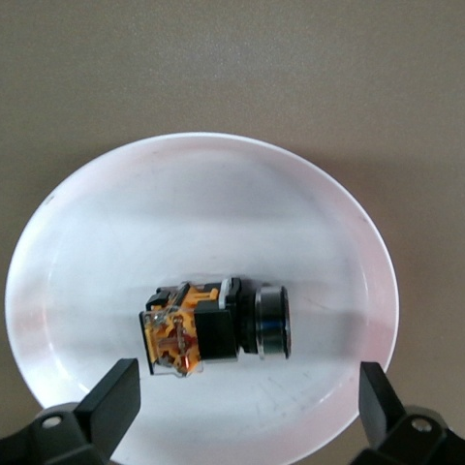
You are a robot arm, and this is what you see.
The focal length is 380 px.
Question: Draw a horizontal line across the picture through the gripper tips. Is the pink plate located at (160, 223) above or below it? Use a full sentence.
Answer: The pink plate located at (160, 223) appears above the gripper tips in the picture.

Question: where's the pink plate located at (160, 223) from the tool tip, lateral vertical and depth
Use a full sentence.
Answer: In the end effector's own frame, reaching the pink plate takes a move of 4.5 cm left, 6.3 cm up and 2.3 cm forward.

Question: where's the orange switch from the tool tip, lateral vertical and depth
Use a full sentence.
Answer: In the end effector's own frame, reaching the orange switch takes a move of 1.8 cm left, 1.8 cm up and 0.7 cm forward.

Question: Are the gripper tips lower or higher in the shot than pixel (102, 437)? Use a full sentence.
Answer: The gripper tips are higher in the shot.

